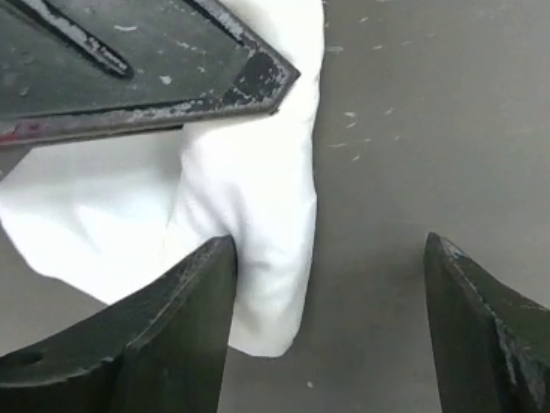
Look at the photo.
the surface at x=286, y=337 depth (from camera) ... 161 mm
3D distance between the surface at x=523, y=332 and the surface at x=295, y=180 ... 75 mm
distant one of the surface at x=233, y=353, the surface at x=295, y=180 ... the surface at x=233, y=353
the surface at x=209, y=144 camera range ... 146 mm
